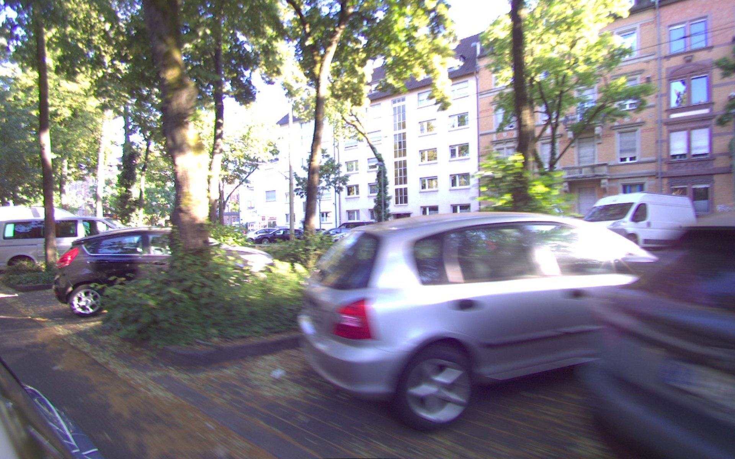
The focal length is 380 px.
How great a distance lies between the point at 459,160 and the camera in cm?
3536

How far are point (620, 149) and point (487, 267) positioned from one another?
1192 inches

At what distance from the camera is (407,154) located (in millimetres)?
38770

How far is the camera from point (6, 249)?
40.7 ft

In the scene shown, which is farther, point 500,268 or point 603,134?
point 603,134

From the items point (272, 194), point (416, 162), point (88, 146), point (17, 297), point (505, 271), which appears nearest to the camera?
point (505, 271)

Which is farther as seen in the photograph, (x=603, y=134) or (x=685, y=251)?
(x=603, y=134)

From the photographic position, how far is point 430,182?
4180 centimetres

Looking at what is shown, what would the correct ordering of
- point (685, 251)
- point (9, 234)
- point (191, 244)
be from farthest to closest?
point (9, 234)
point (191, 244)
point (685, 251)

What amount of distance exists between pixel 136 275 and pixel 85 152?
80.0 feet

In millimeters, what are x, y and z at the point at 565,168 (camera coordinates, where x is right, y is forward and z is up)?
(3995, 7499, 1145)

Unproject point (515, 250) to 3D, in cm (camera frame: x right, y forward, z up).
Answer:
(128, 320, -18)

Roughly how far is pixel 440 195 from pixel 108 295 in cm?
3241

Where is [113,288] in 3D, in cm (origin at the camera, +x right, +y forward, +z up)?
(-444, 682, -105)

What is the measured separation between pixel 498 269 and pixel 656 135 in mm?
30543

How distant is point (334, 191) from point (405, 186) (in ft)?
31.2

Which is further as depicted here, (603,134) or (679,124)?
(603,134)

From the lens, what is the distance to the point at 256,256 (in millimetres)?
7648

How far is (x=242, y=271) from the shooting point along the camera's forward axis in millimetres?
5848

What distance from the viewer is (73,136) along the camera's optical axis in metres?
22.3

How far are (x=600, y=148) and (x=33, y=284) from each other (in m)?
32.8

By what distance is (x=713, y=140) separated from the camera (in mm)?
24360

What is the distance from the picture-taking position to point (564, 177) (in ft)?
23.5
